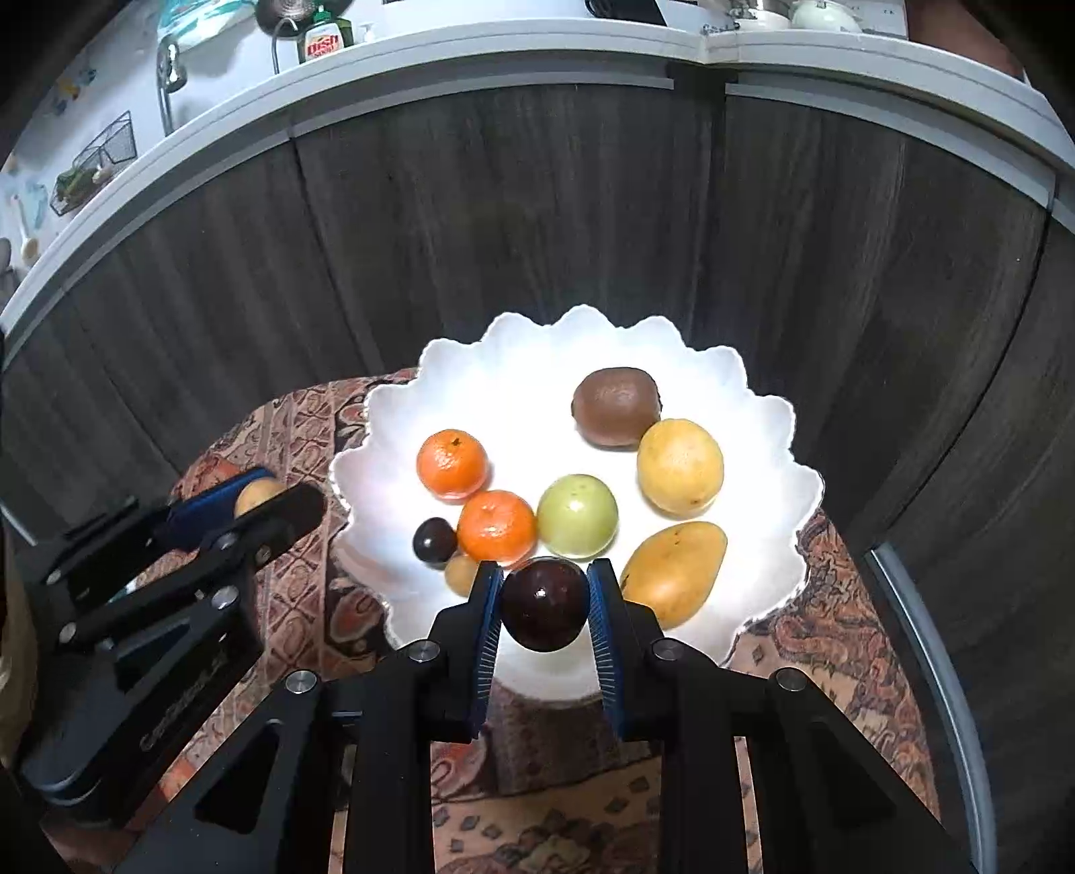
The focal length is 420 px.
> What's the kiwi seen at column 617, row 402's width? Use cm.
6 cm
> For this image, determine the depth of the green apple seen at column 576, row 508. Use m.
0.22 m
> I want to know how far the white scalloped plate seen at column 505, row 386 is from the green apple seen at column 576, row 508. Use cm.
14 cm
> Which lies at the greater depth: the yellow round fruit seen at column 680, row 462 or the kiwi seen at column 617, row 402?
the kiwi
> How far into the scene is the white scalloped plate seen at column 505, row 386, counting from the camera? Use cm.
32 cm
